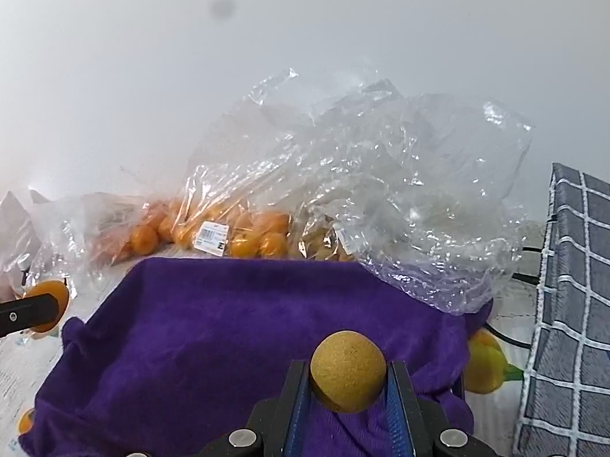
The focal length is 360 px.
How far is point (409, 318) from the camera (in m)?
0.290
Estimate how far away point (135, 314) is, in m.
0.324
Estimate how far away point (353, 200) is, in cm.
34.8
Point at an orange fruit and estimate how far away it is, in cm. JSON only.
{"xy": [51, 292], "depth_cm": 17.4}
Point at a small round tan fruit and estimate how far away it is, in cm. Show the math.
Position in the image: (348, 369)
Opposite edges: (326, 406), (367, 338)
Size in pixels = √((367 − 326)² + (406 − 338)²) = 79 px
Physical size ≈ 2.6 cm
Distance from the camera = focal length × physical size ÷ size in pixels = 360 × 2.6 ÷ 79 = 11.8 cm
